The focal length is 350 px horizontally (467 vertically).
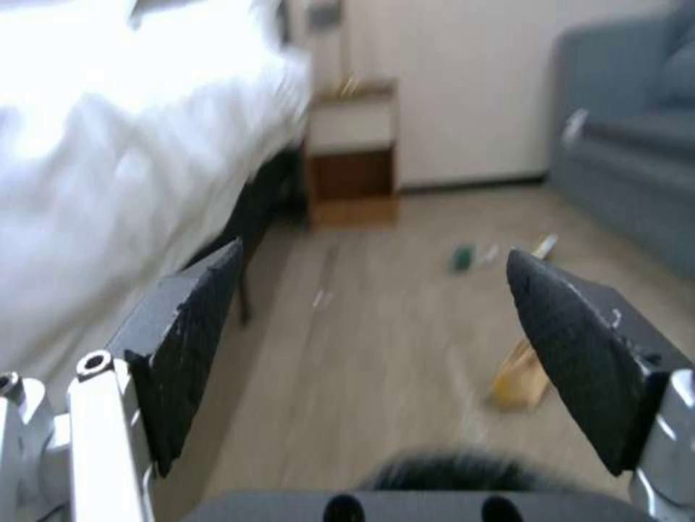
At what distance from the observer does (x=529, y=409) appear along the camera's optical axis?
72.6 cm

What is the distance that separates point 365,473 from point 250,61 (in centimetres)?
101.5

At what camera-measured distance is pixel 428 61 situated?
1.812 m

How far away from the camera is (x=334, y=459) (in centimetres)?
67.2

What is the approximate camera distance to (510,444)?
2.190 ft

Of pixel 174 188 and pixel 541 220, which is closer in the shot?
pixel 174 188

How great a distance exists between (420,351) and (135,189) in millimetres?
696

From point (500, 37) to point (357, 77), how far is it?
73.2cm

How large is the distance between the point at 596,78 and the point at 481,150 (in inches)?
21.78

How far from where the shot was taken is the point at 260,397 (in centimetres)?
81.9

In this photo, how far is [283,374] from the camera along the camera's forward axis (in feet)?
2.873

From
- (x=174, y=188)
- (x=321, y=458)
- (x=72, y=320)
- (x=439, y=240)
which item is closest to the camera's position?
(x=72, y=320)

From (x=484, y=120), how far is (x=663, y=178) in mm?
919

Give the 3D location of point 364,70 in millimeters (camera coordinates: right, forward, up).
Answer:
(101, 1841, 740)

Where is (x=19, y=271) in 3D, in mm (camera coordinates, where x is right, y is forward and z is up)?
(-257, 275, -7)

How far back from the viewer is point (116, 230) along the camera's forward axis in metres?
0.382

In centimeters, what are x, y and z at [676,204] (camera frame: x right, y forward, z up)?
(97.5, 102.2, 12.1)

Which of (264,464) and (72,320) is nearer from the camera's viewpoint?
(72,320)

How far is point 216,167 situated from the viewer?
2.043 ft

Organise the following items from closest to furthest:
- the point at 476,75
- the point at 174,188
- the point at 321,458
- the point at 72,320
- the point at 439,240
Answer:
the point at 72,320 < the point at 174,188 < the point at 321,458 < the point at 439,240 < the point at 476,75

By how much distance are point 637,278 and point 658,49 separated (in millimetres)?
1019

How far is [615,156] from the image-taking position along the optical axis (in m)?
1.267

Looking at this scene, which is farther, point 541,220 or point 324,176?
point 324,176
